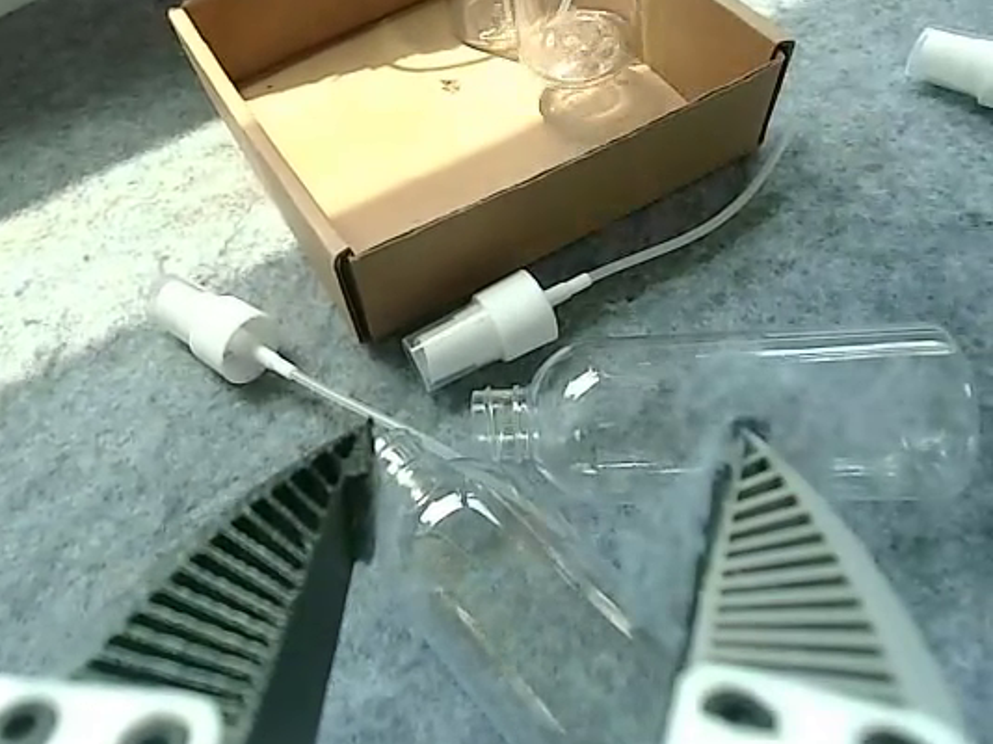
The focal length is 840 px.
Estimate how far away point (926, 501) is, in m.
0.21
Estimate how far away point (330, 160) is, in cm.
30.8
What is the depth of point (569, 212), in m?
0.25
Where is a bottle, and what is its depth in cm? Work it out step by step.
Pixel: (871, 408)
Endpoints: (473, 415), (977, 412)
Size in the image = √((977 − 473)² + (415 − 412)²) = 504 px
Real size ≈ 13.1 cm
Distance = focal length × real size ÷ size in the image = 840 × 13.1 ÷ 504 = 21.8 cm
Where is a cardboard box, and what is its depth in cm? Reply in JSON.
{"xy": [424, 170], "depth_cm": 29.9}
